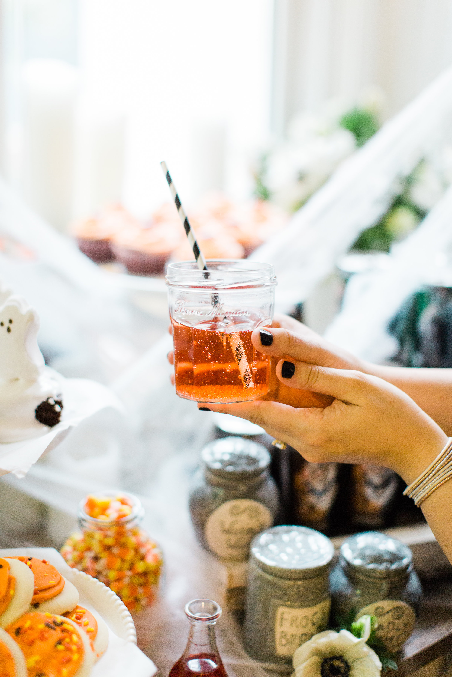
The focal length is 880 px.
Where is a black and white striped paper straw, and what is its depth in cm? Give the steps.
Position in the image: (215, 296)
Edges: (162, 162), (251, 387)
Size in pixels = √((251 - 162)² + (387 - 162)²) = 242 px
Real size ≈ 17.4 cm
Depth = focal length × real size / size in pixels = 880 × 17.4 / 242 = 63.3 cm
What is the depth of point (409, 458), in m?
0.64
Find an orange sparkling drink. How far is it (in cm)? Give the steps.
Position in the image: (219, 328)
Edges: (219, 260), (219, 401)
Size in pixels = 401 - 260 = 141 px
Real size ≈ 10.0 cm
Depth = focal length × real size / size in pixels = 880 × 10.0 / 141 = 62.4 cm
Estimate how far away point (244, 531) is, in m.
0.77
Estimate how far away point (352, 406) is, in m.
0.64
